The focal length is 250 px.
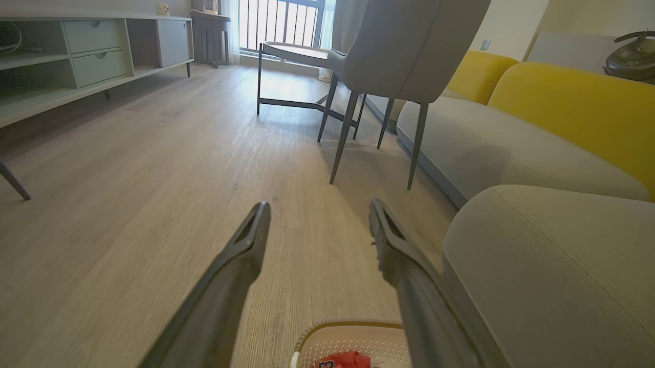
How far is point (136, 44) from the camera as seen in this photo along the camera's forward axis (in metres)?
1.705

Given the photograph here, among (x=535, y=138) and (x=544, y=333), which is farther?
(x=535, y=138)

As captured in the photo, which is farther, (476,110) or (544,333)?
(476,110)

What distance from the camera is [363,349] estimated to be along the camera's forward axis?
0.470 meters

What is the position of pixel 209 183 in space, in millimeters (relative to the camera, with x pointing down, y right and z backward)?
(34, -464, -991)

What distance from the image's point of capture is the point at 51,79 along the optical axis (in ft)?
3.580

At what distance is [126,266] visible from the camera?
0.623m

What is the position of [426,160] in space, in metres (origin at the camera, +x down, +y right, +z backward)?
(-0.079, 0.541, -1.350)

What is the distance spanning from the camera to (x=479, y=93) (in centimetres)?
187.7

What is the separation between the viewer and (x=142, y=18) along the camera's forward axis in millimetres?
1485

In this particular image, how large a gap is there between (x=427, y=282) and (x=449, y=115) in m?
1.360

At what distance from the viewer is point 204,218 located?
818 millimetres

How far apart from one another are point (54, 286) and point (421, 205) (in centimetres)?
119.9

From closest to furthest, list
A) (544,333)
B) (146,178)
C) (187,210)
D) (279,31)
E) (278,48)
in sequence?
(544,333) → (187,210) → (146,178) → (278,48) → (279,31)

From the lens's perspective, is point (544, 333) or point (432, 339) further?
point (544, 333)

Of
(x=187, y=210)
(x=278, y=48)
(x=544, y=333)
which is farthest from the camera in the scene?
(x=278, y=48)

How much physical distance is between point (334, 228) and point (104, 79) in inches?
57.29

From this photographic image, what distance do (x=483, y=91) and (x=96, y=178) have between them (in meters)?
2.344

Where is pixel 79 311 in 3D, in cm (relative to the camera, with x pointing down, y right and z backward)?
(29.8, -53.7, -51.2)

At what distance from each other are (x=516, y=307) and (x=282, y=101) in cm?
160.8

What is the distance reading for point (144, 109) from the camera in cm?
153.3

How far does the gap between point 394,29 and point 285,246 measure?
78.6 cm

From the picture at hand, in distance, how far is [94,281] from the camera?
1.884 ft
